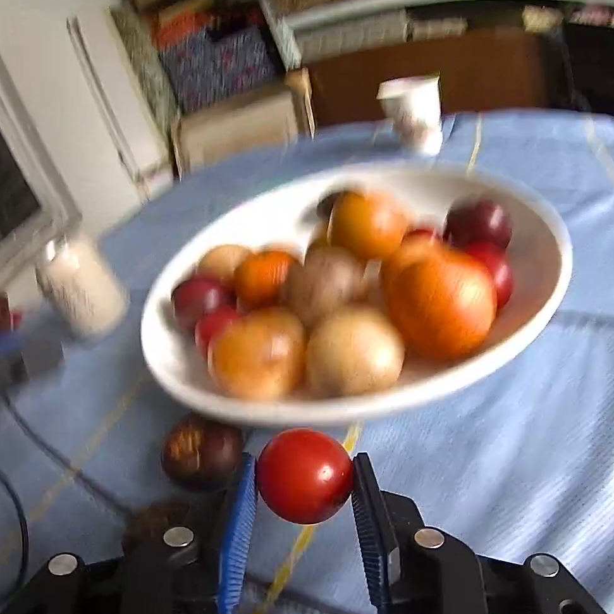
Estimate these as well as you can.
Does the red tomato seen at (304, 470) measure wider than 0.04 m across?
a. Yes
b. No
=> b.
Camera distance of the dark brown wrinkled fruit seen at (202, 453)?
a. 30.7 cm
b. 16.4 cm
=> b.
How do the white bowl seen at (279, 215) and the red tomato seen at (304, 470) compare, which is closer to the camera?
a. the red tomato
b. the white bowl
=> a.
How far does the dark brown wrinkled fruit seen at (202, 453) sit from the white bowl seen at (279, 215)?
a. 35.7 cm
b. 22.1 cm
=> b.
